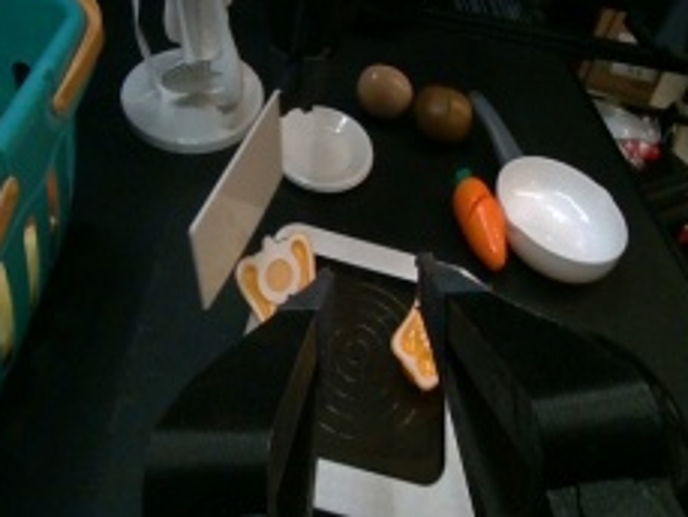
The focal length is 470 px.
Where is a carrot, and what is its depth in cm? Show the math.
Position in the image: (479, 214)
Edges: (465, 227), (499, 210)
Span in pixels = √((499 − 465)² + (227 − 210)²) = 38 px
Actual span ≈ 3.4 cm
Depth = focal length × actual span / span in pixels = 470 × 3.4 / 38 = 42.1 cm
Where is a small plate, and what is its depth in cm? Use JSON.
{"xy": [325, 148], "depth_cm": 48.7}
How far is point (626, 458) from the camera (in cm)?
7.2
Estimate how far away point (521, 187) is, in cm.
48.9
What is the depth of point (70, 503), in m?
0.27
